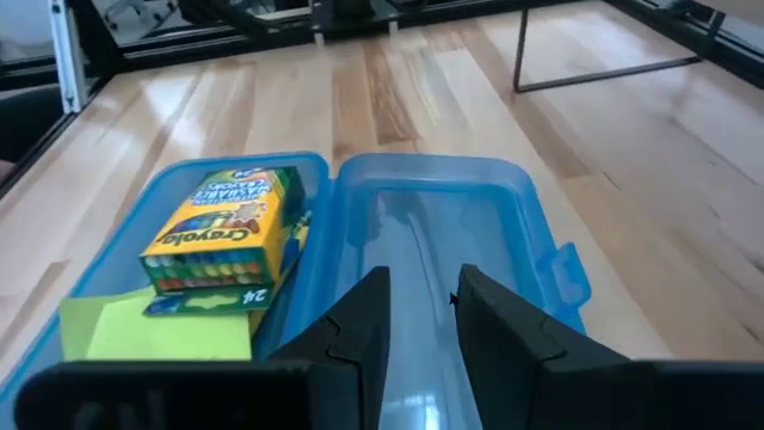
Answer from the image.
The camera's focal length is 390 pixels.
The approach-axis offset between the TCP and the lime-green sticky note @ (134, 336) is 6.5 centimeters.
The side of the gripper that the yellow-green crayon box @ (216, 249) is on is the left.
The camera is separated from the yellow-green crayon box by 20.7 centimeters.
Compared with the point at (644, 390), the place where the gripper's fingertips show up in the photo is higher.
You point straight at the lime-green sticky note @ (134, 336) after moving 13.9 centimeters to the left and 7.0 centimeters down.
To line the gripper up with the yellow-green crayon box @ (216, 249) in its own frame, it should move 10.2 centimeters to the left and 3.3 centimeters down.
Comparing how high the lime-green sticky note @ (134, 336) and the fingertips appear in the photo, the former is lower.
